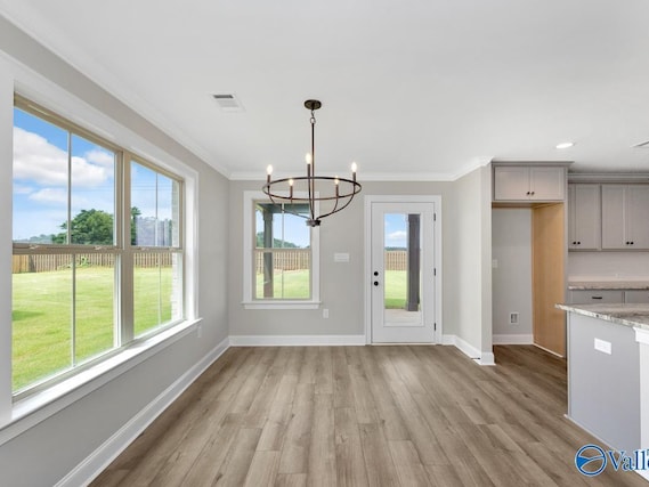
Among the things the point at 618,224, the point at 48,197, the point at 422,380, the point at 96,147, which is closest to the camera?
the point at 48,197

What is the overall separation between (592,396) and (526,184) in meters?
2.47

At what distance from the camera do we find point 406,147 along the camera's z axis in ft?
11.2

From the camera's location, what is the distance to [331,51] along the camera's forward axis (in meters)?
1.76

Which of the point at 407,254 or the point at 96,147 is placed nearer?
the point at 96,147

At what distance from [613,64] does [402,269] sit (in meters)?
3.12

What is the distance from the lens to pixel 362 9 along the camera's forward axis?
1453 mm

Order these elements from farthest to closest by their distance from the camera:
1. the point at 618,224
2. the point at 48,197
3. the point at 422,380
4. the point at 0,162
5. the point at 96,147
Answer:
the point at 618,224
the point at 422,380
the point at 96,147
the point at 48,197
the point at 0,162

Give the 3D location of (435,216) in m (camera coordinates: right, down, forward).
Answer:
(1.58, -0.39, 4.58)

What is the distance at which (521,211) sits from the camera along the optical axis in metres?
4.54

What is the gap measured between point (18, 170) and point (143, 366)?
158 centimetres

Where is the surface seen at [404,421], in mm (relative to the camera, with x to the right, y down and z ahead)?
(642, 1428, 2574)

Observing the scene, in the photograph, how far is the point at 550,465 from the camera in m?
2.04

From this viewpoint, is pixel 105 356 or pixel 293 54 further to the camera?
pixel 105 356

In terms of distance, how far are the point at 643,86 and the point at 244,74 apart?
2.60 meters

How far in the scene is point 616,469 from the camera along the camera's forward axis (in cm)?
201

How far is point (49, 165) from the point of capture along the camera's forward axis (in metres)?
1.78

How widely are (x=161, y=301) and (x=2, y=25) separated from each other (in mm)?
2134

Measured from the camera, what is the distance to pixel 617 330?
2.13 metres

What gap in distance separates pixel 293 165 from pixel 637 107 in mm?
3236

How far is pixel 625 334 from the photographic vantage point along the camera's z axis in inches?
81.7

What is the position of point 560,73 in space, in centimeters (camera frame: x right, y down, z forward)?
(145, -104, 196)

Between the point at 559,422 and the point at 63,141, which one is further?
the point at 559,422
